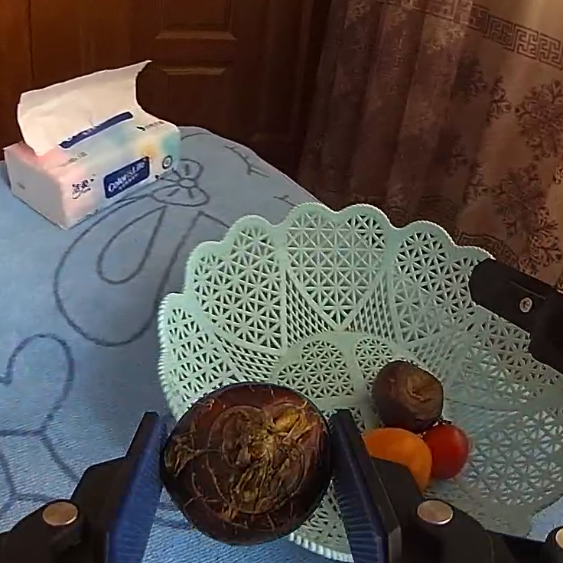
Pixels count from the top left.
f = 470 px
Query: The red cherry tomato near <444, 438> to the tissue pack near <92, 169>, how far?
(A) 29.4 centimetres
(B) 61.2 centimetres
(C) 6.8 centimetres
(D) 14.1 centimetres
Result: (A)
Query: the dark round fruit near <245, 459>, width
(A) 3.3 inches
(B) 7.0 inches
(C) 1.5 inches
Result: (C)
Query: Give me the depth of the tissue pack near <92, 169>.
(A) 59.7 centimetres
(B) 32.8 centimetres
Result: (B)
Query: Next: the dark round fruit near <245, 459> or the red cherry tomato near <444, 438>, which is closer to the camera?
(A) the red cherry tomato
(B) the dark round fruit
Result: (B)
